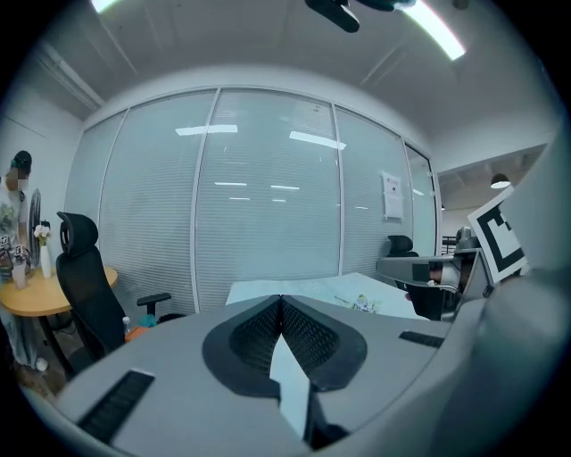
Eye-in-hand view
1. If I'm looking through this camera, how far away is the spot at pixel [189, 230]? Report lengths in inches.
32.6 in or so.
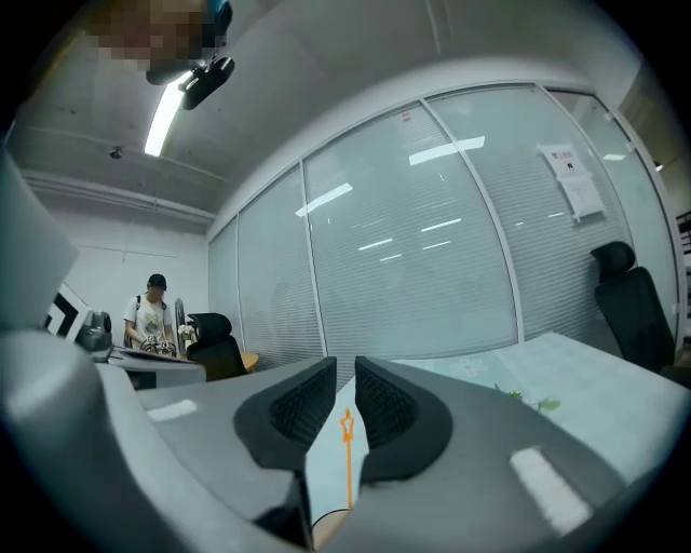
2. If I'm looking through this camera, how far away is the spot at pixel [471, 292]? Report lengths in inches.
26.3 in or so.
